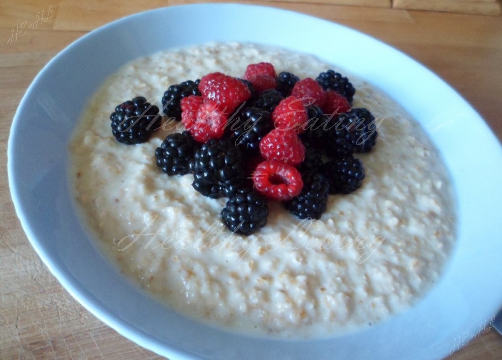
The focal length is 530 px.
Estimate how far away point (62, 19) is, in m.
0.335
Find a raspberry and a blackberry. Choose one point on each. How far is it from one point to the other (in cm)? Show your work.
Raspberry: pixel (224, 90), depth: about 23.3 cm
Blackberry: pixel (217, 167), depth: about 21.5 cm
Offset across the image: about 3.5 cm
Depth offset = 23.3 - 21.5 = 1.8 cm
Distance = sqrt(offset across the image^2 + depth offset^2) = sqrt(3.5^2 + 1.8^2) = 3.9 cm
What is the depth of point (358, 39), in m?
0.313
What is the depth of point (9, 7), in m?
0.340
